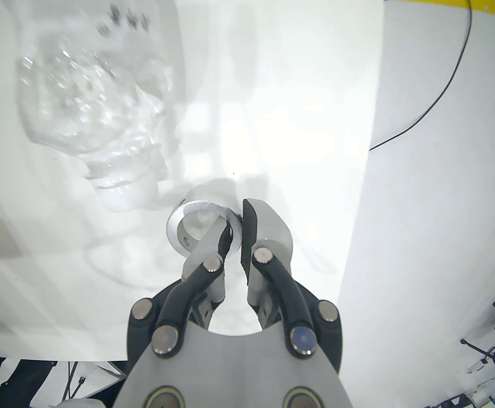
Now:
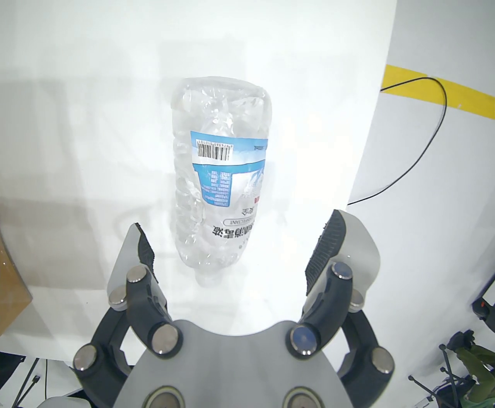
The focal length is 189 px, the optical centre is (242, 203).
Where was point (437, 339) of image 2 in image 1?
[489, 297]
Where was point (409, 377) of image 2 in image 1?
[461, 341]
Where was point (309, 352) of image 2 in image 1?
on the gripper
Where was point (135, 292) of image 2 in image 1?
on the gripper
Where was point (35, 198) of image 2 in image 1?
out of view
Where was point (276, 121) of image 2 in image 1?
out of view
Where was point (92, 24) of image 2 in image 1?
out of view
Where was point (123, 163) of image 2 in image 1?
out of view
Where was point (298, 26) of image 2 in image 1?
out of view
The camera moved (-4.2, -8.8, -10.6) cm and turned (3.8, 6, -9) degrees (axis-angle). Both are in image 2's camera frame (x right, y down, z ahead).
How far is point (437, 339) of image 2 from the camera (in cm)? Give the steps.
Same point in image 1: (489, 297)
Lens distortion: too large to triangulate
Estimated depth ≈ 150.7 cm
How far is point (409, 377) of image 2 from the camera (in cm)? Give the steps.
Same point in image 1: (461, 341)
Lens distortion: too large to triangulate
Estimated depth ≈ 172.9 cm
